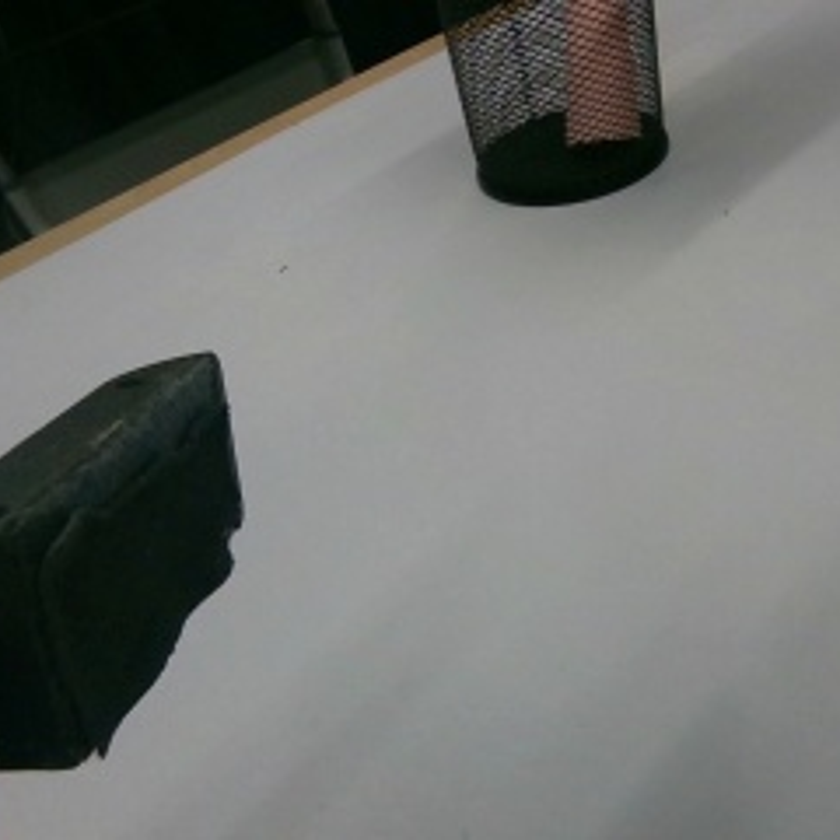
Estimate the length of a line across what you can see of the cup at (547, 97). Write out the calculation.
True size ≈ 8.1 cm
Endpoints: (462, 106), (661, 86)
Size in the image = √((661 − 462)² + (106 − 86)²) = 200 px
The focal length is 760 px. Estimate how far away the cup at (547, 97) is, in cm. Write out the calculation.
Depth = focal length × true size / size in the image = 760 × 8.1 / 200 = 30.8 cm
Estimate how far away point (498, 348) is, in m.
0.243
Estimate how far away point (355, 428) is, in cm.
22.6
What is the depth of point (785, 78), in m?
0.356
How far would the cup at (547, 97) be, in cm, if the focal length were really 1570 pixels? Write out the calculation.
Depth = focal length × true size / size in the image = 1570 × 8.1 / 200 = 63.6 cm
